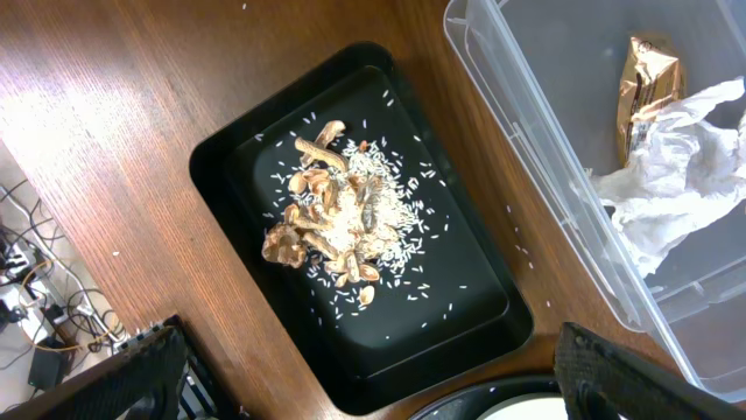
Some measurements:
(1) Estimate the camera's range to the gold wrapper. In cm, please. No need to be exact.
Solution: It's 27 centimetres away.
(2) I'm about to grab the shallow black tray at pixel 379,355. How wide is it (cm)? No need to be exact.
Solution: Somewhere near 19 centimetres.
(3) From end to end, how long is the shallow black tray at pixel 379,355 (cm)? No need to be exact.
Solution: My estimate is 28 centimetres.
(4) Distance, the shallow black tray at pixel 379,355 to the gold wrapper at pixel 654,76 (cm)? No need to be exact.
Solution: Looks like 32 centimetres.
